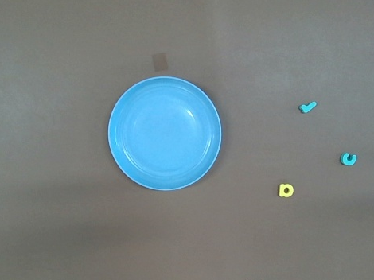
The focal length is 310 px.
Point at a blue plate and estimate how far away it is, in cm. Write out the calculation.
Position in the image: (164, 133)
Edges: (107, 133), (221, 133)
Size in the image = 221 − 107 = 114 px
Real size ≈ 19.9 cm
Distance = focal length × real size / size in the image = 310 × 19.9 / 114 = 54.1 cm
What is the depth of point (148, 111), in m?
0.55
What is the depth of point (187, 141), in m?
0.56
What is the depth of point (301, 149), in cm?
56.0
